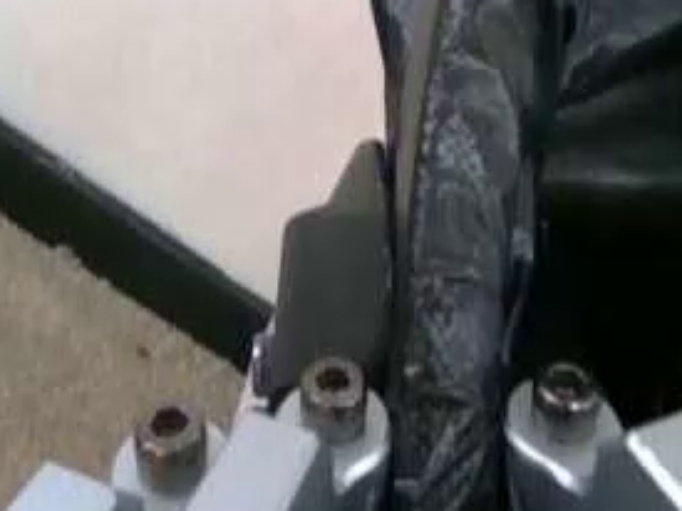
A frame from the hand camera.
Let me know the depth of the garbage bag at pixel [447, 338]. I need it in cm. 9.2 cm
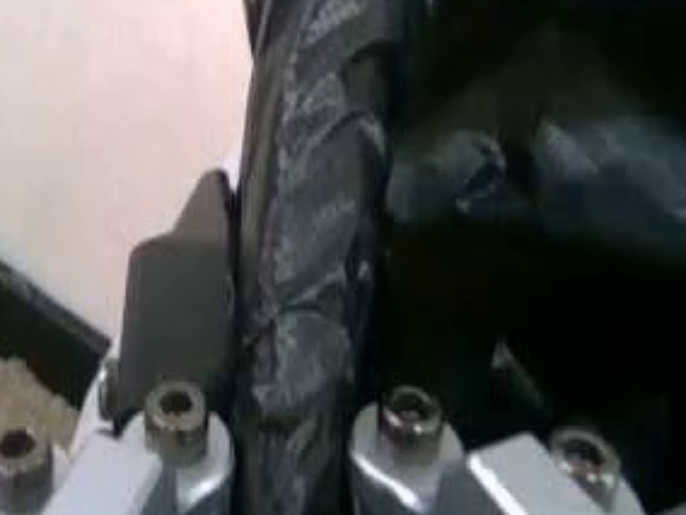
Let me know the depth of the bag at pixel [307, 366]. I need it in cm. 9.7 cm
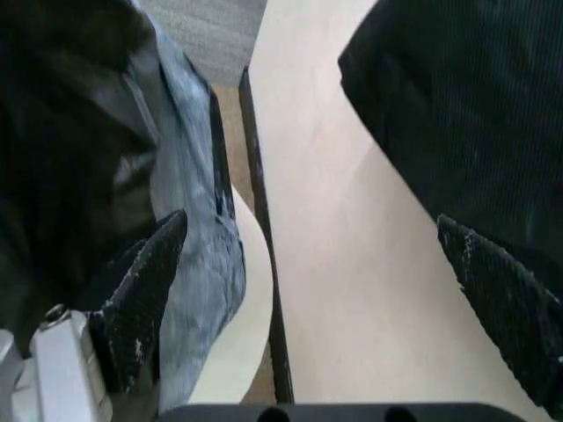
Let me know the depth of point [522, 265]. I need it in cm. 7.9 cm
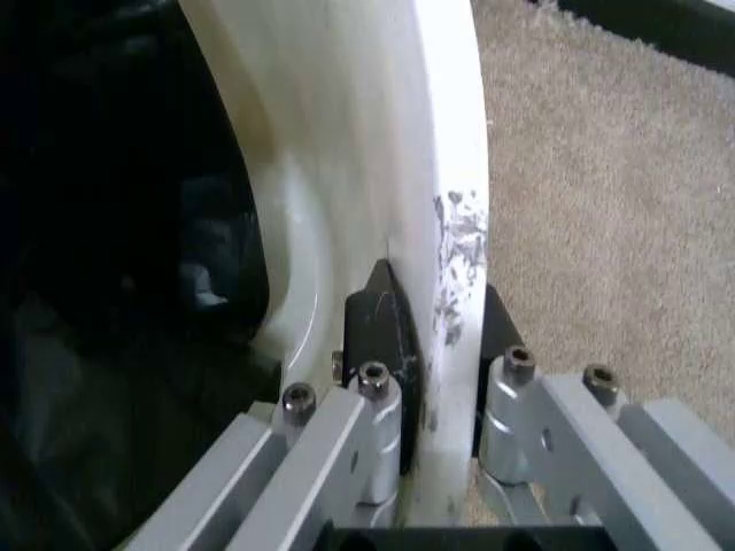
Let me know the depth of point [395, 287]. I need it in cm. 11.5 cm
